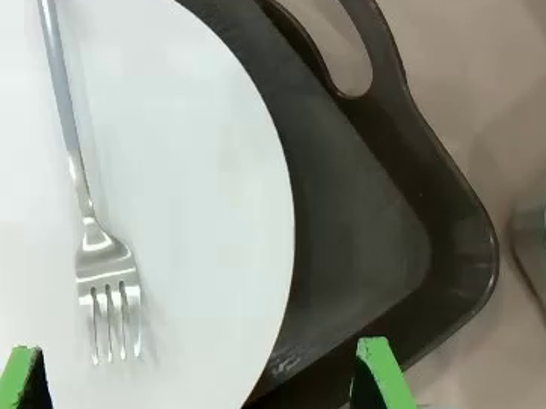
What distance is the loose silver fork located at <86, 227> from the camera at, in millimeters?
222 millimeters
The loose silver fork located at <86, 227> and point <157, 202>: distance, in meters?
0.032 meters
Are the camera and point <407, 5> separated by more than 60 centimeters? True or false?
false
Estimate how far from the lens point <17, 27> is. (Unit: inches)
8.9 inches
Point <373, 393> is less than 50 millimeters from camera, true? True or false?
false
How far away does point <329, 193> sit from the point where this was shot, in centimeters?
24.4 centimeters
